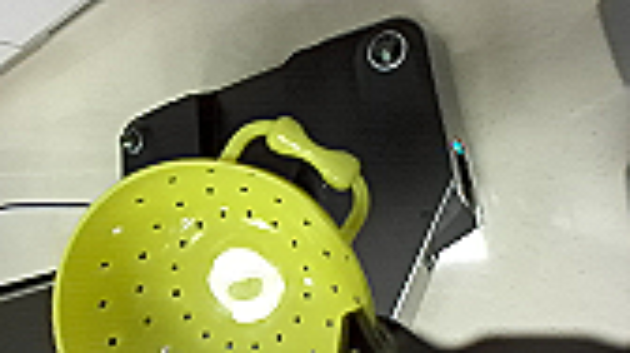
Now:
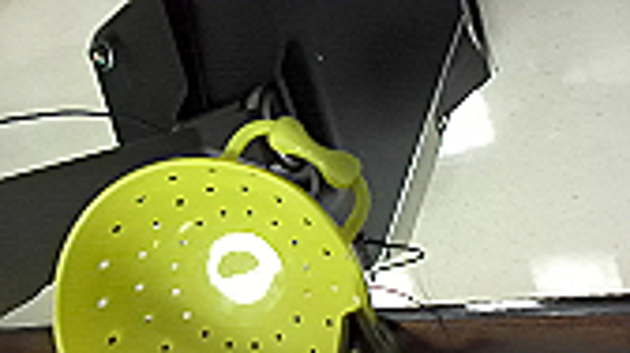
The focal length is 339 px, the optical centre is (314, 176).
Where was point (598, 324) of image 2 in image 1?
out of view
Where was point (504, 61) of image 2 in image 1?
[492, 208]
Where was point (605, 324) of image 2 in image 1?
out of view
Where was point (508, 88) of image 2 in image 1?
[495, 232]
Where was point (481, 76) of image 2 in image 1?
[469, 227]
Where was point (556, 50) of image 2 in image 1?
[540, 205]
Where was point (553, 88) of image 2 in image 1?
[537, 238]
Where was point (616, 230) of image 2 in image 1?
out of view
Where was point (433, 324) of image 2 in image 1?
out of view
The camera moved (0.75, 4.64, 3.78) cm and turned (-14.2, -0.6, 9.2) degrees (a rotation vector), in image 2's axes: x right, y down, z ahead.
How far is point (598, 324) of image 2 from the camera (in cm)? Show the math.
Same point in image 1: out of view, so can't triangulate
Depth by eye: about 69.8 cm
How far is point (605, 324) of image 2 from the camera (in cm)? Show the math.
Same point in image 1: out of view, so can't triangulate
Depth by eye: about 69.3 cm
